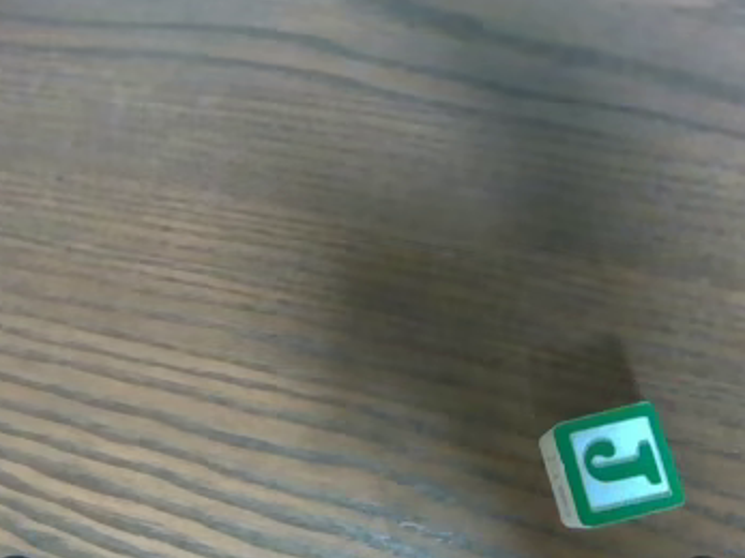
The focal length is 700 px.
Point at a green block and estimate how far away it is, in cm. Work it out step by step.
Location: (606, 449)
Edges: (598, 415), (624, 519)
Size in the image = sqrt((624 - 598)^2 + (519 - 415)^2) = 107 px
True size: about 2.9 cm
Depth = focal length * true size / size in the image = 700 * 2.9 / 107 = 19.0 cm
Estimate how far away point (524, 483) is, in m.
0.226
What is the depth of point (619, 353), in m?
0.232
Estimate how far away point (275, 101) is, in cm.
26.9
